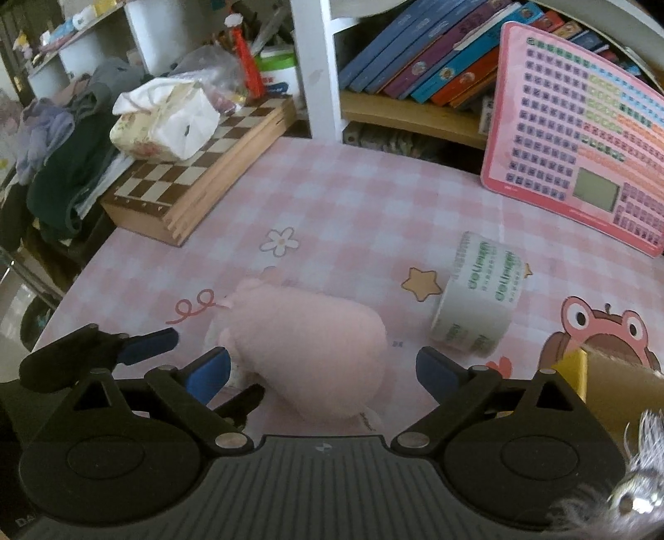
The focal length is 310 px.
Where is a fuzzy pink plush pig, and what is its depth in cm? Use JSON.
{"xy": [307, 349], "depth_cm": 16.2}
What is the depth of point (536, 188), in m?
0.294
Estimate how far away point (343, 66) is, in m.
0.382
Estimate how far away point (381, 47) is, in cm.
33.8
